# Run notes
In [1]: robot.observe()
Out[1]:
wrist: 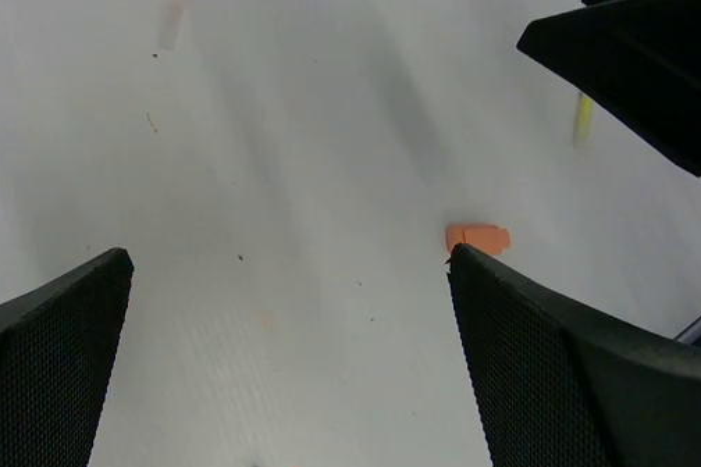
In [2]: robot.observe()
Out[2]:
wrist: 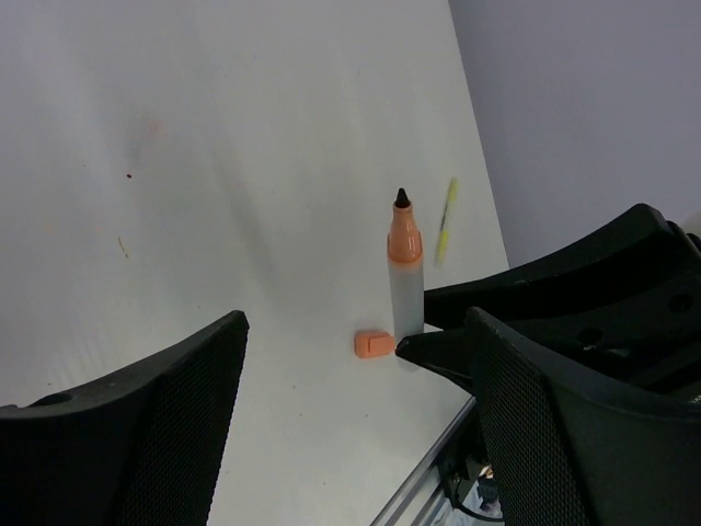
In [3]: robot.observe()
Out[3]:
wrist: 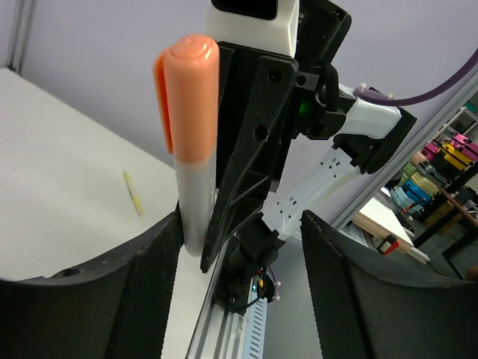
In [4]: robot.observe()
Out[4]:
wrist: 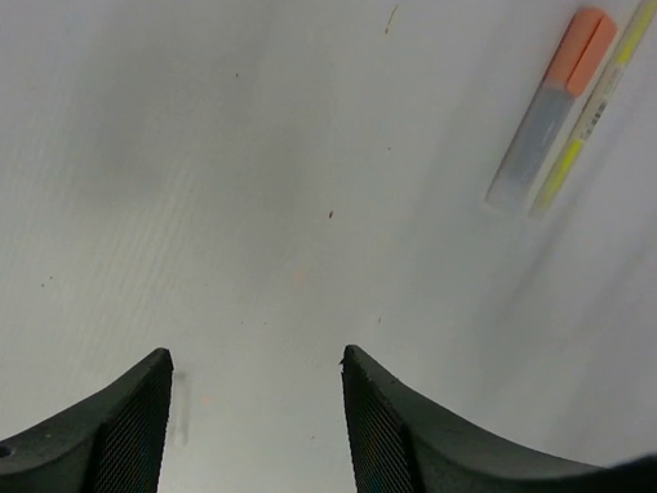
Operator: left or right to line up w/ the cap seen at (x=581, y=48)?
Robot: right
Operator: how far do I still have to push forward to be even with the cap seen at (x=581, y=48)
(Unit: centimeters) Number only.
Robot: 20.3
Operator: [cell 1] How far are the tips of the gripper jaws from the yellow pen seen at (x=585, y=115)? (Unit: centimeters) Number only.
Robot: 44.1
